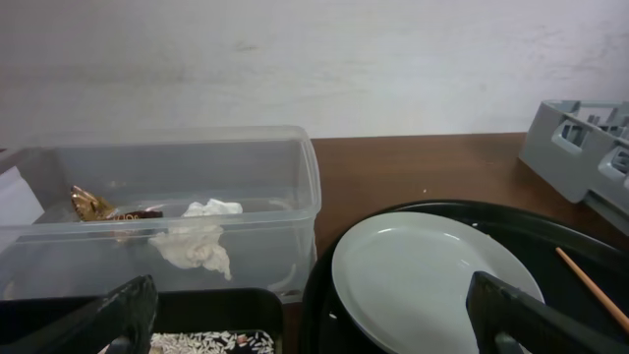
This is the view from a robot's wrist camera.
- Which is the more distant of point (x=143, y=51) and point (x=326, y=303)?
- Point (x=143, y=51), it's more distant.
- What's the distance between the plate at (x=432, y=280) and point (x=568, y=333)?
- Close to 0.28 meters.
- Distance from point (x=326, y=303) to point (x=548, y=93)?
- approx 0.65 meters
- For this image, is the camera closer to the plate at (x=432, y=280) or not, when compared with point (x=548, y=93)? (yes/no)
- yes
- How far off is point (x=30, y=171) from whoever took this picture?
- Depth: 0.35 meters.
